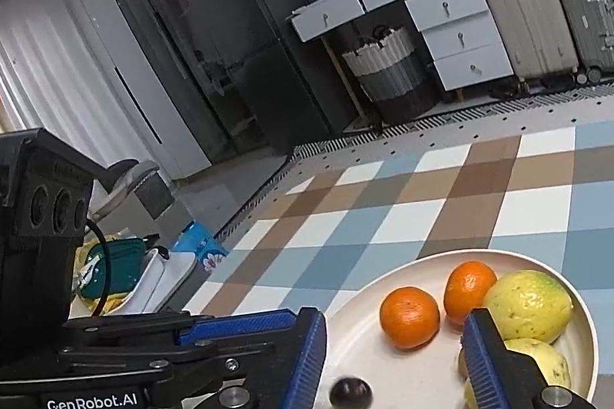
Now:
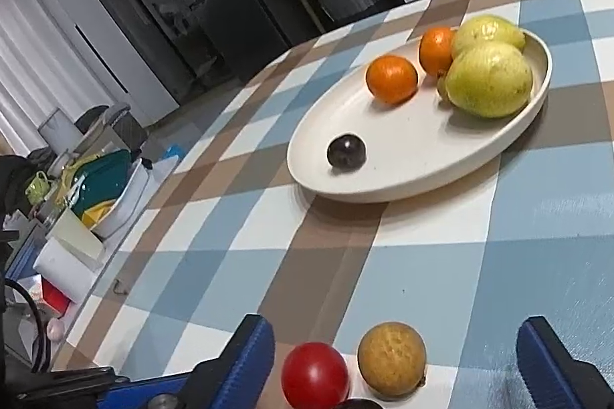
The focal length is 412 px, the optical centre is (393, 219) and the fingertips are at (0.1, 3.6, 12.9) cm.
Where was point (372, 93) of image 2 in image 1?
[387, 335]
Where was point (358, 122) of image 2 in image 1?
[368, 362]
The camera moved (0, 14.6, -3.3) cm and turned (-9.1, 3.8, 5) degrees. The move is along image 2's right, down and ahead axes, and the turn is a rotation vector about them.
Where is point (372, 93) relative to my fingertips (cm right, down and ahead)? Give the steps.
In image 1: (387, 335)
Lens distortion: small
Without the rotation = (387, 335) rotated by (9.1, -3.8, -5) degrees = (367, 268)
Disparity in y = 268 − 93 = 175 px
Pixels from centre = 268 − 219 = 49 px
Depth = (focal length × move down − pixels from centre × move ahead) ÷ disparity = (412 × 14.6 − 49 × (-3.3)) ÷ 175 = (6015.2 − (-161.7)) ÷ 175 = 6176.9 ÷ 175 = 35.3 cm
Right of the camera ≈ -1.8 cm
Down from the camera ≈ -11.2 cm
Offset = (right, down, depth) − fingertips = (-1.8, -11.2, 35.3) − (0.1, 3.6, 12.9) = (-1.9, -14.8, 22.4) cm
Between the fingers? no
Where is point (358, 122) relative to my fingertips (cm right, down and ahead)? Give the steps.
In image 1: (368, 362)
Lens distortion: small
Without the rotation = (368, 362) rotated by (9.1, -3.8, -5) degrees = (351, 295)
Disparity in y = 295 − 122 = 173 px
Pixels from centre = 295 − 219 = 76 px
Depth = (focal length × move down − pixels from centre × move ahead) ÷ disparity = (412 × 14.6 − 76 × (-3.3)) ÷ 173 = (6015.2 − (-250.8)) ÷ 173 = 6266 ÷ 173 = 36.2 cm
Right of the camera ≈ -3.2 cm
Down from the camera ≈ -8.7 cm
Offset = (right, down, depth) − fingertips = (-3.2, -8.7, 36.2) − (0.1, 3.6, 12.9) = (-3.3, -12.3, 23.3) cm
Between the fingers? no
